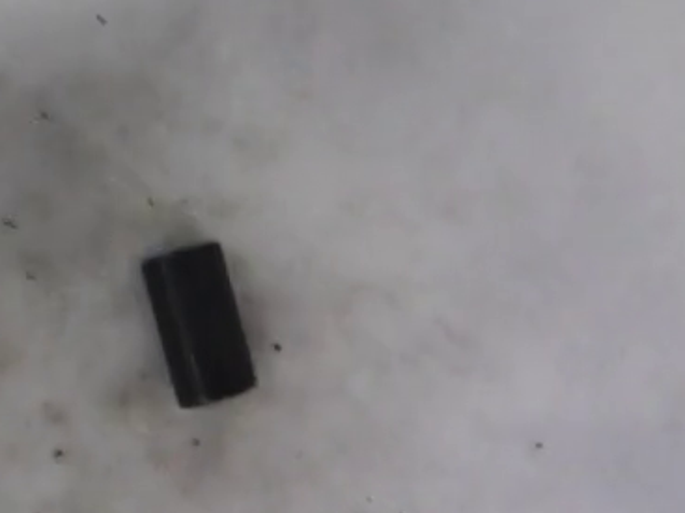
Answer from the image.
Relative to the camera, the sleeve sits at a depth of 19.7 cm.
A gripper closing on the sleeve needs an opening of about 1.8 cm.
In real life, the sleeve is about 3.3 cm long.
